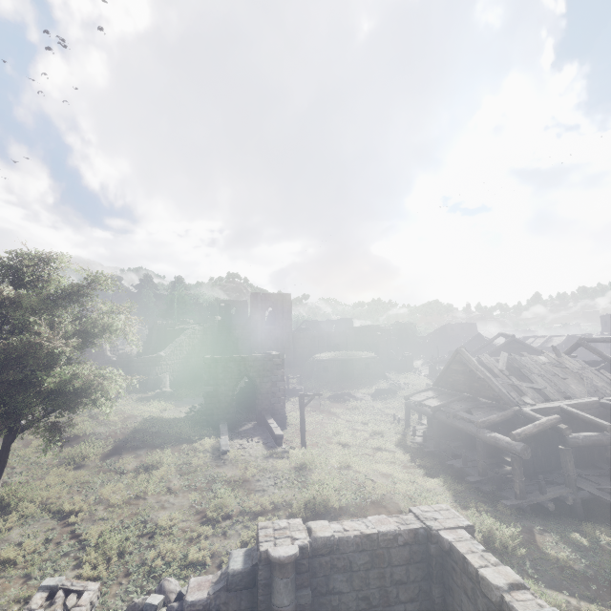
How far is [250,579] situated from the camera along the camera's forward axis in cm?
771

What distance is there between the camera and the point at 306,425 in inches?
974

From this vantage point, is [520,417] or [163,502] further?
[520,417]

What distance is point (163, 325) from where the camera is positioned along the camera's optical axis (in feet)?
149

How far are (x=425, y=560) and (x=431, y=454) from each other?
12.4m

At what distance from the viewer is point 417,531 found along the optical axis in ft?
28.2

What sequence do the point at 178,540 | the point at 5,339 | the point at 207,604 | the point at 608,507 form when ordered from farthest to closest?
1. the point at 608,507
2. the point at 5,339
3. the point at 178,540
4. the point at 207,604

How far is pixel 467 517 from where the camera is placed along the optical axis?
12.1 m

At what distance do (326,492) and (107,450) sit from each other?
40.2 ft

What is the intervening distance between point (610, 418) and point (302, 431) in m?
16.8

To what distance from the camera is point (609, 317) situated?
48.5 m

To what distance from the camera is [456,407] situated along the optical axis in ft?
63.0

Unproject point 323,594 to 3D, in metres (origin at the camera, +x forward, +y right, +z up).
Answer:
(8.02, 0.46, -7.58)

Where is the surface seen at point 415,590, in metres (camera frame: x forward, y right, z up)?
(8.39, 3.03, -7.83)

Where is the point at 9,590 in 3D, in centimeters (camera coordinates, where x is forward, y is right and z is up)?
(810, -786, -756)

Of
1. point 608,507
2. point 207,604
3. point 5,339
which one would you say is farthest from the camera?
point 608,507

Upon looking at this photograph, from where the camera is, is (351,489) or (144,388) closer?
(351,489)

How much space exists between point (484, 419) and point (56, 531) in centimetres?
1906

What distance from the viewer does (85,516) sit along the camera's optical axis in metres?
11.5

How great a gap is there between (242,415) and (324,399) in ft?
30.4

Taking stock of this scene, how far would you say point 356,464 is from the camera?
55.7ft

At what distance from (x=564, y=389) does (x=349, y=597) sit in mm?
17137

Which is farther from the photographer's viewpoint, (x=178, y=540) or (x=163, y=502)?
(x=163, y=502)
